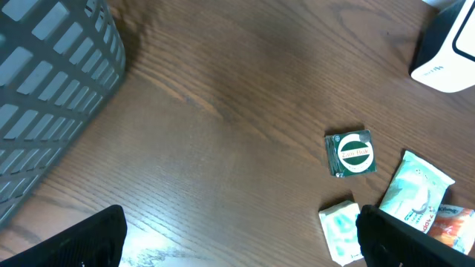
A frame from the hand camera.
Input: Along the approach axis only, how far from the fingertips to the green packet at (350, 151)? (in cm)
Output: 22.8
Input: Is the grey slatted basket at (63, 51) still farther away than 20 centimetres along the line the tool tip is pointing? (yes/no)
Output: no
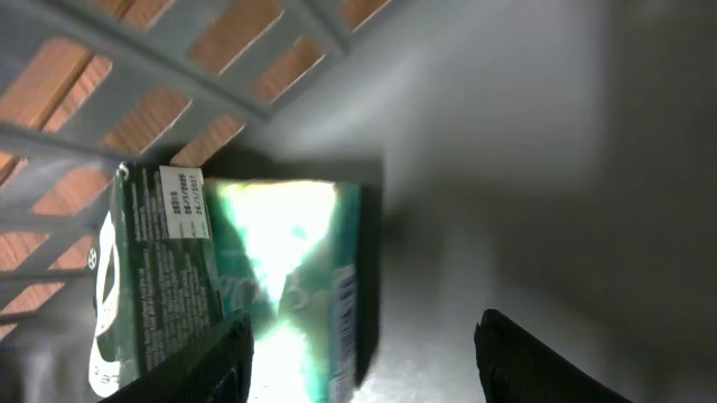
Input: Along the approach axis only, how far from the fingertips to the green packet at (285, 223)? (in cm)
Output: 3.0
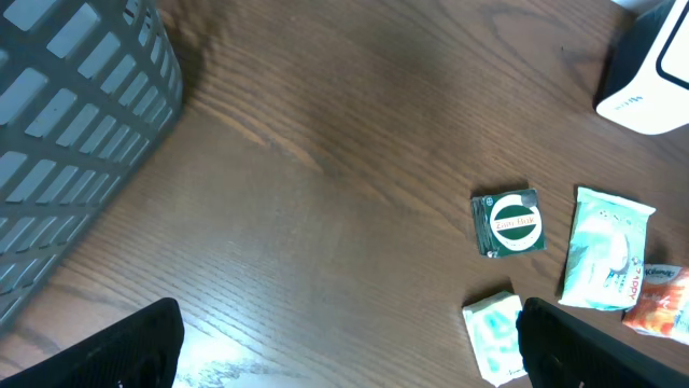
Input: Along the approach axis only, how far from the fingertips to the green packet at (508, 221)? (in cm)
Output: 22.7
